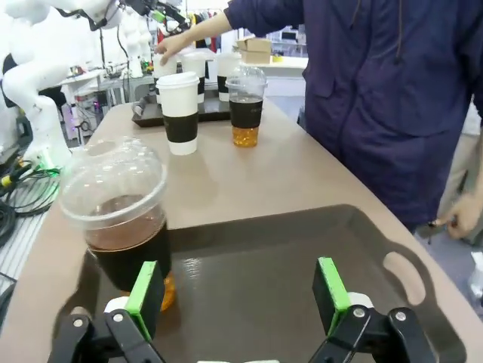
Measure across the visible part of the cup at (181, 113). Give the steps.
Physical size ~ 7.2 cm
Endpoints: (163, 117), (197, 111)
Size in pixels = sqrt((197 - 163)**2 + (117 - 111)**2) = 35 px
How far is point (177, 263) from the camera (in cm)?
33.0
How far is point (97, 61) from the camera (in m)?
2.277
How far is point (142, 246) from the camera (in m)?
0.201
